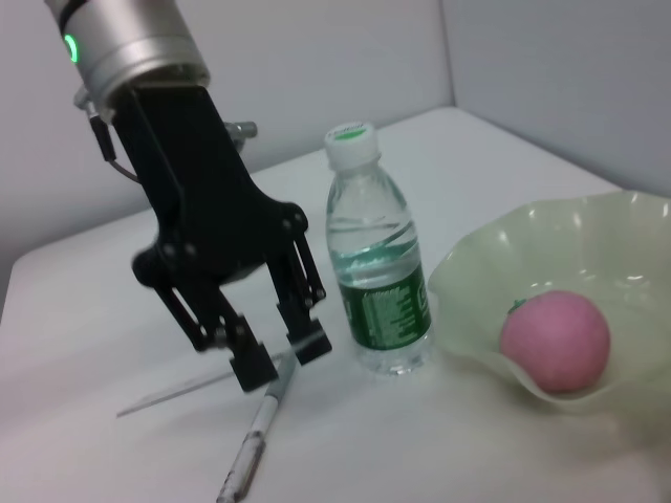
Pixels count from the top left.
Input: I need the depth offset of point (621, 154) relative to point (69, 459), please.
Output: ~143 millimetres
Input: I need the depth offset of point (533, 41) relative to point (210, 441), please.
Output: ~221 millimetres
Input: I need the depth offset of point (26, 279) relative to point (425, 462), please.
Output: ~328 millimetres
